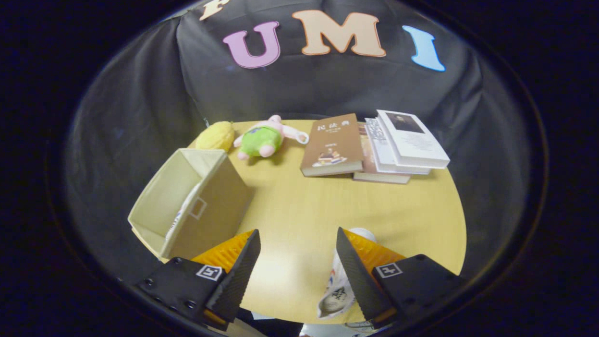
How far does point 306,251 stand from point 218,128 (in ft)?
1.832

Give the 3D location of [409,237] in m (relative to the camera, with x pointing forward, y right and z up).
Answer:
(0.271, 0.261, -0.187)

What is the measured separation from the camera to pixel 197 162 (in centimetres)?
36.2

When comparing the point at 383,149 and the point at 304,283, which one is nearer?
the point at 304,283

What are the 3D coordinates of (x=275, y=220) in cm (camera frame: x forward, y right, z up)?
(35.8, -5.9, -14.4)

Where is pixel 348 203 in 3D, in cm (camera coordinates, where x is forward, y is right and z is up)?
(36.5, 12.0, -9.9)

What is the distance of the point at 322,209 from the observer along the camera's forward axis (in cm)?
36.5

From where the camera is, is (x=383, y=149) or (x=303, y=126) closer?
(x=383, y=149)

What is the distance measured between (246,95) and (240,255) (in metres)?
0.829

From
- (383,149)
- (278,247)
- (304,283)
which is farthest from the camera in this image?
(383,149)

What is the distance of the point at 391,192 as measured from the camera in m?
0.365

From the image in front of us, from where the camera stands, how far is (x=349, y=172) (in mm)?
387

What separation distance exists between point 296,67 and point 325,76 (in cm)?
13.3

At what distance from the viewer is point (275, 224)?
1.154ft

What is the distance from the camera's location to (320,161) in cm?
40.9

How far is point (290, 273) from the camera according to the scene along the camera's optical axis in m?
0.264

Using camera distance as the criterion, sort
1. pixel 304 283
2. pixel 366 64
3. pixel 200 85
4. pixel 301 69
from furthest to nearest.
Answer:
pixel 200 85 > pixel 301 69 > pixel 366 64 > pixel 304 283

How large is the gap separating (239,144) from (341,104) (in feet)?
1.606

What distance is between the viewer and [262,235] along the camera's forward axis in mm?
334

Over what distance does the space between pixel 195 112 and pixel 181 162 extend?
2.280 feet

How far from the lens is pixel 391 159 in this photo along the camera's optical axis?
1.174ft

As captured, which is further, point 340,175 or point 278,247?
point 340,175

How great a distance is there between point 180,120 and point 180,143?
0.164 metres
